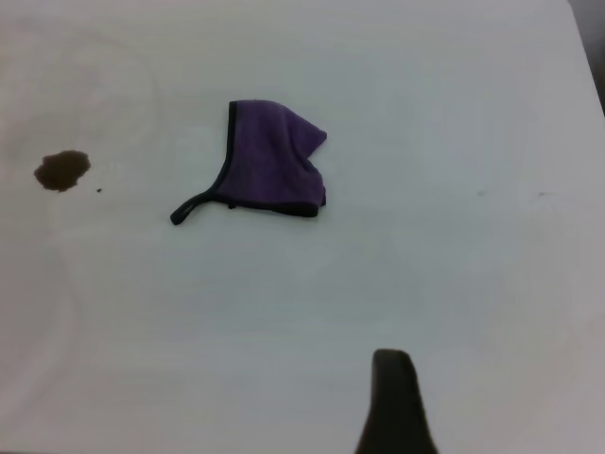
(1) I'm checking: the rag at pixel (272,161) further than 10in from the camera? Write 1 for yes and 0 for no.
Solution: 1
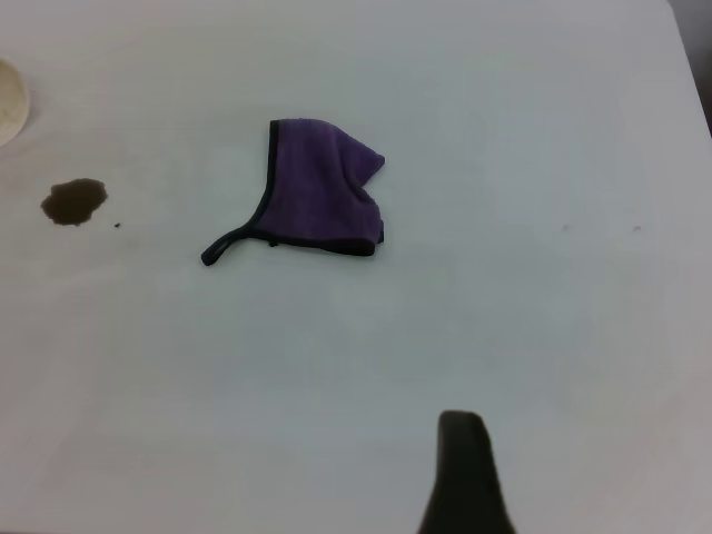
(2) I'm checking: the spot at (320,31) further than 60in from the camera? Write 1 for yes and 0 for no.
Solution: 0
